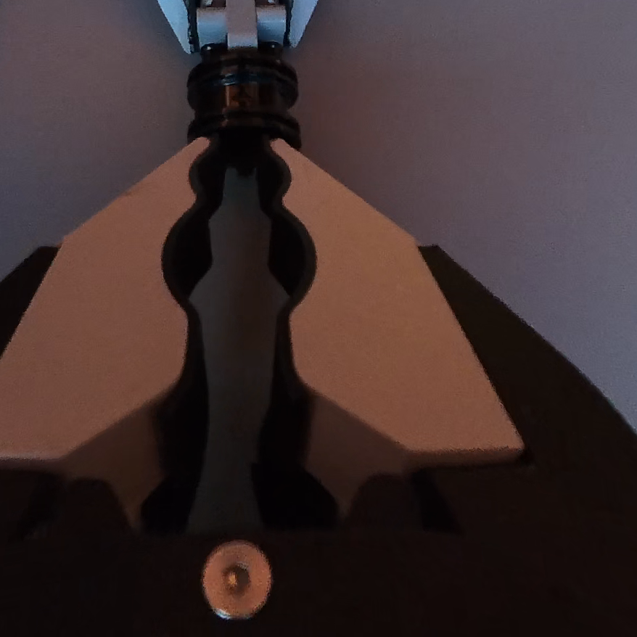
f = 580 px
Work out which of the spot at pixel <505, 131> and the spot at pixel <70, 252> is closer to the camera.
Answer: the spot at pixel <70, 252>
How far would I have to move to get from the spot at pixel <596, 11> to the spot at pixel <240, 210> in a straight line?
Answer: 13.5 centimetres
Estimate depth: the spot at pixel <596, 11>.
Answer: 18.5 centimetres
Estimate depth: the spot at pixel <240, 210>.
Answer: 16.2 centimetres
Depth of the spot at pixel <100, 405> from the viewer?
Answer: 7.1 centimetres
